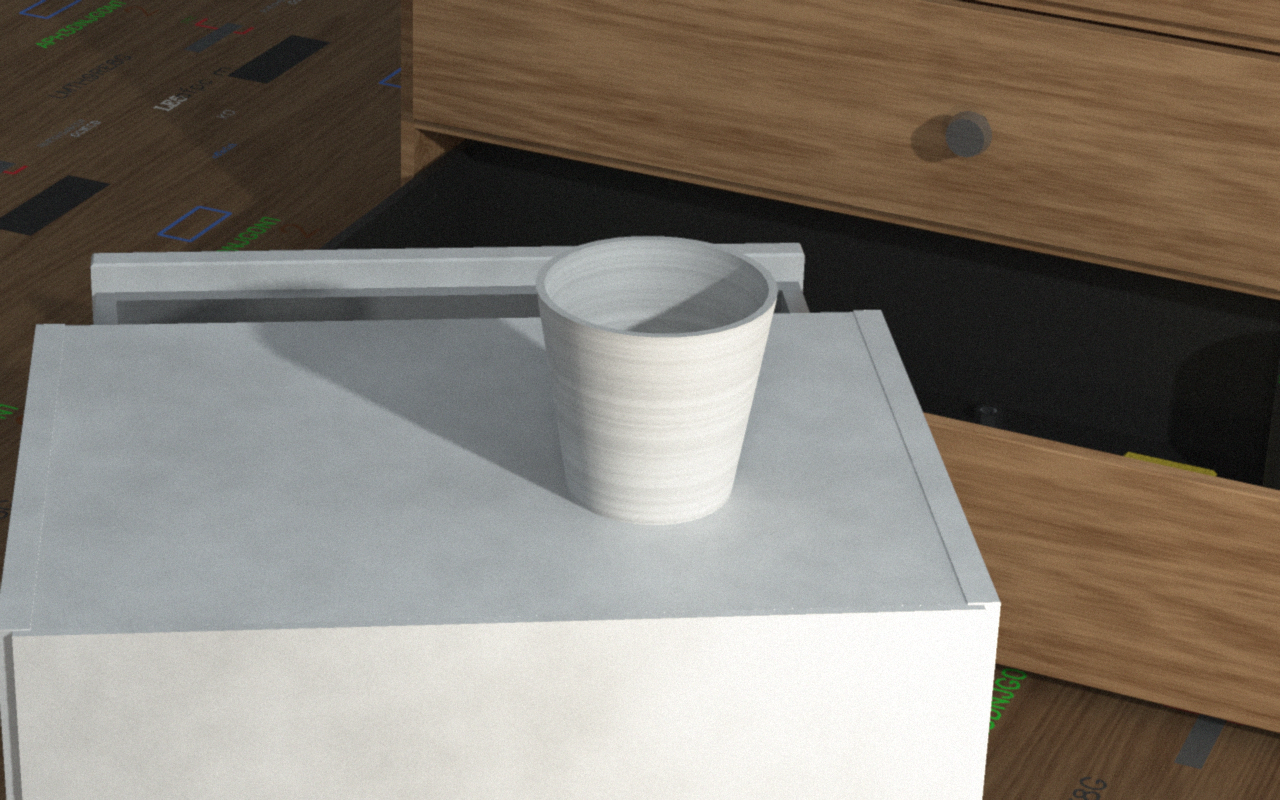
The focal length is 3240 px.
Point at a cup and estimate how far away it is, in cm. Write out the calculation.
Position in the image: (652, 389)
Endpoints: (648, 236), (692, 519)
Apparent span = √((692 − 648)² + (519 − 236)²) = 286 px
Physical span ≈ 10.0 cm
Distance = focal length × physical span ÷ apparent span = 3240 × 10.0 ÷ 286 = 113.3 cm
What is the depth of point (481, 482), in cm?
111.1
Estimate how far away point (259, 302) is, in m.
1.298
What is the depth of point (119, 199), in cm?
237.5
